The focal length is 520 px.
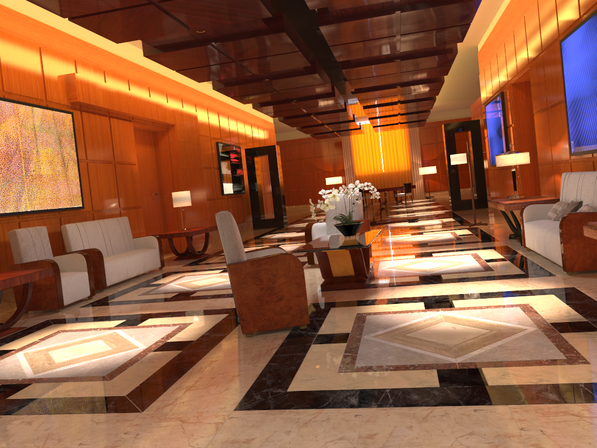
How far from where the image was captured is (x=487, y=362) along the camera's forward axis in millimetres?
2894

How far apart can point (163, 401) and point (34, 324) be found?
3073 millimetres

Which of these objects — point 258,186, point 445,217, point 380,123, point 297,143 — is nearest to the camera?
point 445,217

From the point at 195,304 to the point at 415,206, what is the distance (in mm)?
14945

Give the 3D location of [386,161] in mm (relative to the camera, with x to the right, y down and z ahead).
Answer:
(4494, -2137, 26283)

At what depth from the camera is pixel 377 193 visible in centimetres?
574

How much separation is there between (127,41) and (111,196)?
2815 mm

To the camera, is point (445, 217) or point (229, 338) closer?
point (229, 338)

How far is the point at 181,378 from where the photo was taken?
3171 millimetres

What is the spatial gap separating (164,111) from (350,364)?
860cm

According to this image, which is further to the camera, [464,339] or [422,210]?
[422,210]

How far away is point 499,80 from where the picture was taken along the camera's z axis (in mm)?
10598

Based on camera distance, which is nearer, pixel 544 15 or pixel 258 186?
pixel 544 15

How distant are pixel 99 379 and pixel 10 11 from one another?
5.58 meters

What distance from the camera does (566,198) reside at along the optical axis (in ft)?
19.7

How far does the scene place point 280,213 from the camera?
15.7m

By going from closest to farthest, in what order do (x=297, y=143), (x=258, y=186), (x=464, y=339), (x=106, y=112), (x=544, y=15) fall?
(x=464, y=339) < (x=544, y=15) < (x=106, y=112) < (x=258, y=186) < (x=297, y=143)

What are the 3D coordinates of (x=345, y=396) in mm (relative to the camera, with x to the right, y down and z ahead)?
(239, 985, 2629)

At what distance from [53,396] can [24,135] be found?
15.2 feet

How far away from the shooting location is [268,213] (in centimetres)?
1853

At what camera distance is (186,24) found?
21.6 feet

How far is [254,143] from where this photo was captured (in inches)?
694

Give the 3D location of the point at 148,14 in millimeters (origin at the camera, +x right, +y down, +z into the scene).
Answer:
(-1748, -2193, 6015)
